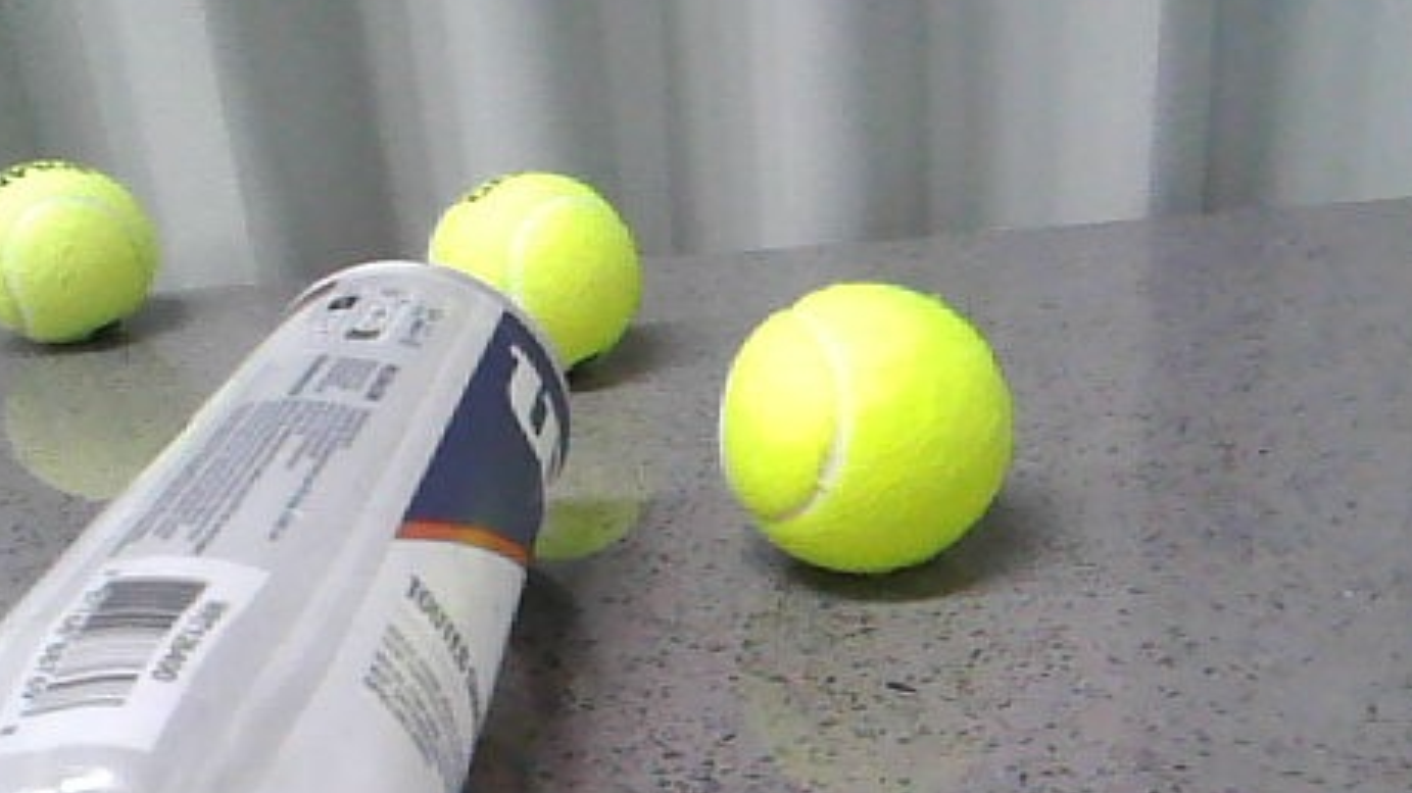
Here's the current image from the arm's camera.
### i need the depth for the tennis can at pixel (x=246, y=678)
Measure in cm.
19.6

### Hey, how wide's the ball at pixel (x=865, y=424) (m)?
0.065

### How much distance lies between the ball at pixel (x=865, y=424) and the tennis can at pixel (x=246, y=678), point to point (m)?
0.160

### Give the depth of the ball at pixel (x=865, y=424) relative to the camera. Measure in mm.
319

